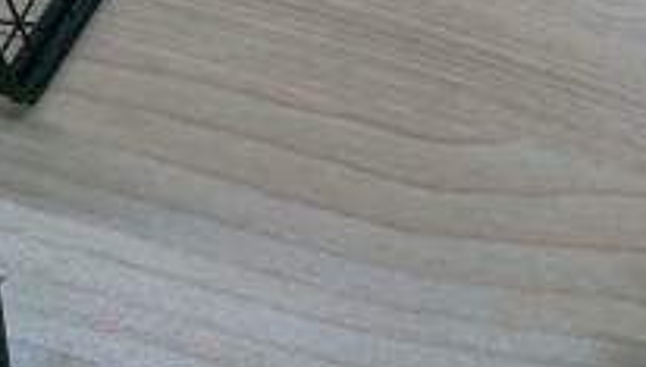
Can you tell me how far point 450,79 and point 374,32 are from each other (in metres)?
0.017

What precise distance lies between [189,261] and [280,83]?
0.039 metres

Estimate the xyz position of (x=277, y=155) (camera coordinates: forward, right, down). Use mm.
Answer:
(118, -8, -5)

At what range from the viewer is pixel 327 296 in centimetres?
10.4

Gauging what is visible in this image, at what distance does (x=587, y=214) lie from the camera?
114 millimetres

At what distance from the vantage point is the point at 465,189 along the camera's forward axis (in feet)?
0.379

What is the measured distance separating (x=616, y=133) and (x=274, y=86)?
6.0cm

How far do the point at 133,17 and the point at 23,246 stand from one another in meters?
0.051

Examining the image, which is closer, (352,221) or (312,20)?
(352,221)

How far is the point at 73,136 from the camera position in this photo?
11.8 centimetres

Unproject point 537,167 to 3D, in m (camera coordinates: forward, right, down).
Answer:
(0.118, 0.036, -0.002)

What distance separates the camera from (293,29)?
0.437 feet

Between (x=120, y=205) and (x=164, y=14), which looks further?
(x=164, y=14)

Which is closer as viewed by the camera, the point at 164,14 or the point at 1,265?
the point at 1,265

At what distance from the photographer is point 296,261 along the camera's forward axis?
10.7cm

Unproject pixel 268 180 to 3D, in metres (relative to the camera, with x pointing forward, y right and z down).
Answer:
(0.115, -0.009, 0.000)

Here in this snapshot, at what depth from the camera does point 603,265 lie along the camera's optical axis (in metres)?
0.109

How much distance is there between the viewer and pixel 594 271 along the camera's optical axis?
10.8 cm

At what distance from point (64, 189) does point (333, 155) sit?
0.046 metres

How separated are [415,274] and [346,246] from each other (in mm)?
12

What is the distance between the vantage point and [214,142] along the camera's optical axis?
0.388ft
